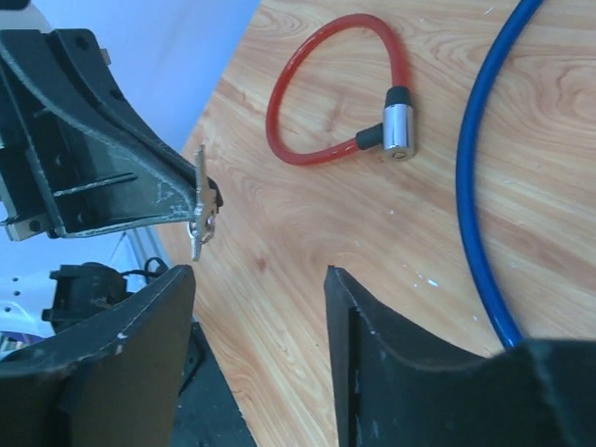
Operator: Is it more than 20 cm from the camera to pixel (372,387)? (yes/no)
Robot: no
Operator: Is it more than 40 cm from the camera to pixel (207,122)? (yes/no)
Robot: yes
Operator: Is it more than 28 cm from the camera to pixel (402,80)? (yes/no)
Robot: yes
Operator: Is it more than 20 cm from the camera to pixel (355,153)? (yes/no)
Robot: yes
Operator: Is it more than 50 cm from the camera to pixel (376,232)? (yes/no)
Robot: no
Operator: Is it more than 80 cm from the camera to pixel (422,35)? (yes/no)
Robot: no
